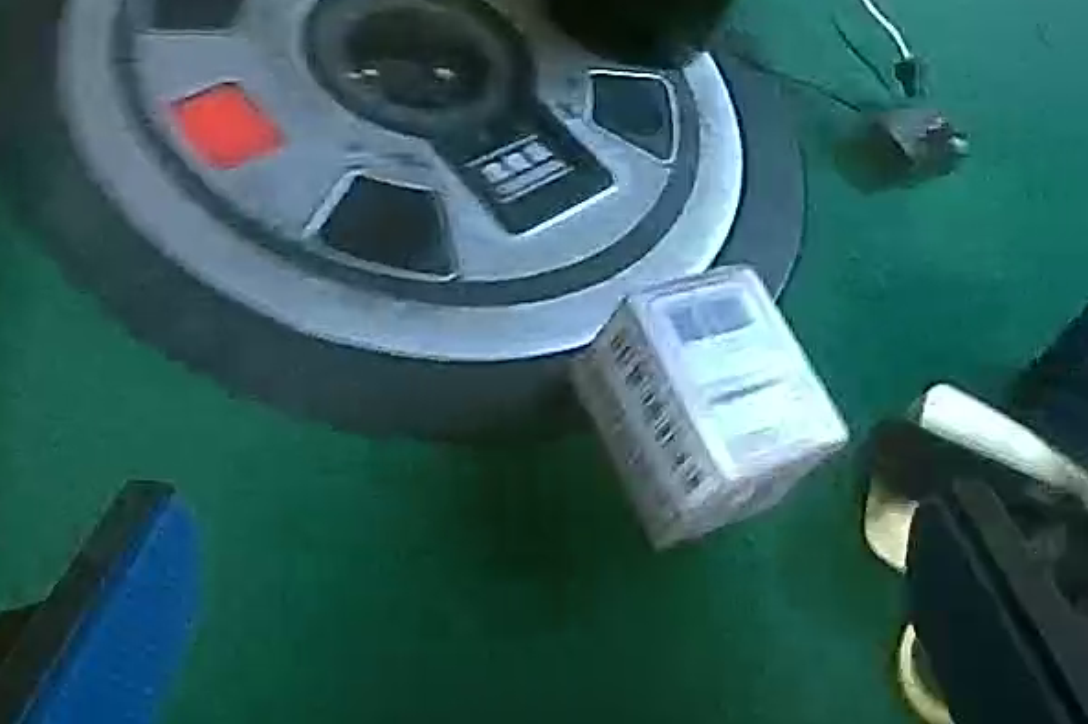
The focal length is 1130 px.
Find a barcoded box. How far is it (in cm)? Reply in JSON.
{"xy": [705, 404], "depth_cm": 21.1}
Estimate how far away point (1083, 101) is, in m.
0.406
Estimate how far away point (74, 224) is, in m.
0.229
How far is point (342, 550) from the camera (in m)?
0.204
